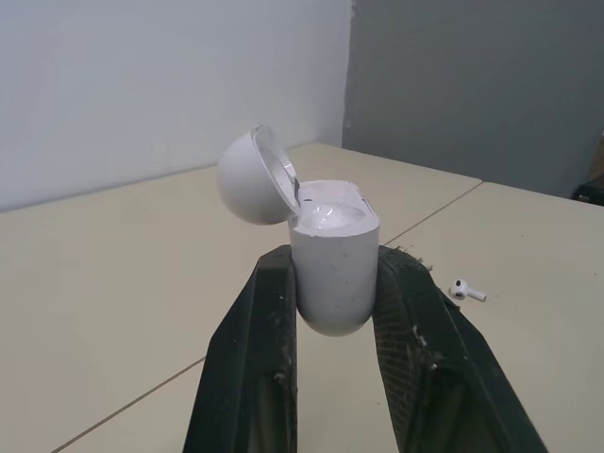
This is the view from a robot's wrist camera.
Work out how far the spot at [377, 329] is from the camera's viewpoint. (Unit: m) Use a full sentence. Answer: The distance from the camera to the spot at [377, 329] is 0.083 m.
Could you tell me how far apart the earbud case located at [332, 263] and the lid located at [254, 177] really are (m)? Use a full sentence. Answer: Going straight from the earbud case located at [332, 263] to the lid located at [254, 177] covers 0.024 m.
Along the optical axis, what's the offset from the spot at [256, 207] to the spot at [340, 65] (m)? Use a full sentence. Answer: Seen from the camera, the spot at [340, 65] lies further off than the spot at [256, 207] by about 0.782 m.
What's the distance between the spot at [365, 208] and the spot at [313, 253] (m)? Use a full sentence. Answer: The actual distance between the spot at [365, 208] and the spot at [313, 253] is close to 0.016 m.
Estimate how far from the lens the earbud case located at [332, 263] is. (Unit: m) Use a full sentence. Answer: In camera coordinates, the earbud case located at [332, 263] has a depth of 0.077 m.
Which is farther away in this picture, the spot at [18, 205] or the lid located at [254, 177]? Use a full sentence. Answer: Seen from the camera, of the spot at [18, 205] and the lid located at [254, 177] the further one is the spot at [18, 205].
